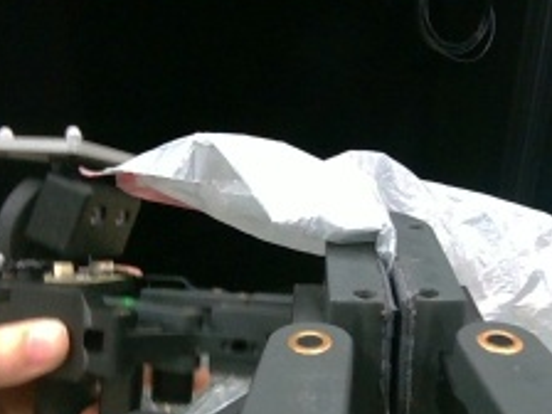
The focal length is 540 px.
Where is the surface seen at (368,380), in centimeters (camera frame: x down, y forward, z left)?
(2.7, 8.2, -1.5)

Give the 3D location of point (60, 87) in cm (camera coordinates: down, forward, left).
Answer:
(-24.1, 113.4, 43.0)

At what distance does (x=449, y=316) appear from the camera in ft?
0.26

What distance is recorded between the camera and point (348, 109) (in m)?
1.40

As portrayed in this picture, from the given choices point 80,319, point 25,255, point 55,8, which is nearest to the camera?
point 80,319

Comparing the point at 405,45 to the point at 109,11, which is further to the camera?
the point at 405,45

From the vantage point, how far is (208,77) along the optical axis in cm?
123.1

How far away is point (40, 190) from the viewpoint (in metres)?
0.22

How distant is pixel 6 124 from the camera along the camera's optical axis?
1131mm

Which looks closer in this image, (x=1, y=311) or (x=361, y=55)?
(x=1, y=311)

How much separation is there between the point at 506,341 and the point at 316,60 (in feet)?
4.26

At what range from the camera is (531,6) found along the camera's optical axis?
1332 millimetres

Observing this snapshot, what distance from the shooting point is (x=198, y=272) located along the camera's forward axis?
1431 mm

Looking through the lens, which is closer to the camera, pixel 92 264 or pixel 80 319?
pixel 80 319

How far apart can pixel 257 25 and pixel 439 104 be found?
583mm

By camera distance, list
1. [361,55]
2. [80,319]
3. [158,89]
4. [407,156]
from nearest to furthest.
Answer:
[80,319] < [158,89] < [361,55] < [407,156]

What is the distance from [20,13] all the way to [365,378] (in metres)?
1.15

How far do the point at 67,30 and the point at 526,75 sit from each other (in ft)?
3.65

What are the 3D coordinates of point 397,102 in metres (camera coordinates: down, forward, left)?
(-0.285, 1.440, -0.335)

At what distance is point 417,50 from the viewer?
1.40 meters

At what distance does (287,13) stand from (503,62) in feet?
2.17

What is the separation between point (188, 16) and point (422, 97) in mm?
667

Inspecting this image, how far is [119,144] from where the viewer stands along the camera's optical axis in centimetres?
122.4
